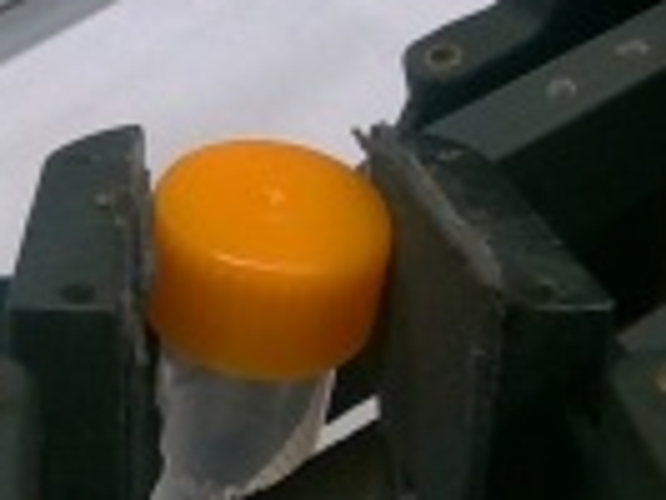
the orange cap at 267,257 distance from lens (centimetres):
8.9
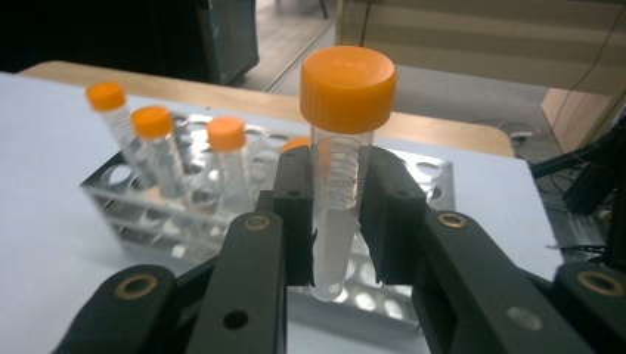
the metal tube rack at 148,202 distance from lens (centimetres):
20.6
